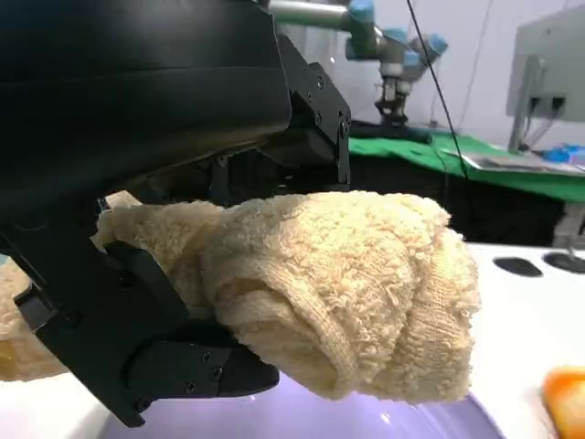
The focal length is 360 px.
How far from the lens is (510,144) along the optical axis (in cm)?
136.9

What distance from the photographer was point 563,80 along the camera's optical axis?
1090mm

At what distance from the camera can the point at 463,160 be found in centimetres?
74.2

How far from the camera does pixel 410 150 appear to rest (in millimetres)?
745

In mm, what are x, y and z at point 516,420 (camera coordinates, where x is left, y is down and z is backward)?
(-134, 122, -217)

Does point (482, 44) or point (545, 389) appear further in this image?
point (482, 44)

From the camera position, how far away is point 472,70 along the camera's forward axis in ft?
5.113

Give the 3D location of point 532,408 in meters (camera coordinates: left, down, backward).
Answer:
(-0.150, 0.120, -0.227)

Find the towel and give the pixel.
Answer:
[347,294]

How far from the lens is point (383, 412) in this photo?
209 mm

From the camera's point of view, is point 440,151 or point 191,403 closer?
point 191,403

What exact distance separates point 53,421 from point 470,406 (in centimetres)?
22.9

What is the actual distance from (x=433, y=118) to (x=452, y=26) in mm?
386

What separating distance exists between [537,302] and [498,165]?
43.5 cm

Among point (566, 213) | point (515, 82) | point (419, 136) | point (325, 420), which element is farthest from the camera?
point (515, 82)

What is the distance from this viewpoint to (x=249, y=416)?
0.201 meters

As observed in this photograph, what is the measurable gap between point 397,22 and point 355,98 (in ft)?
1.129

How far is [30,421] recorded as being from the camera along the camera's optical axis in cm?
19.5
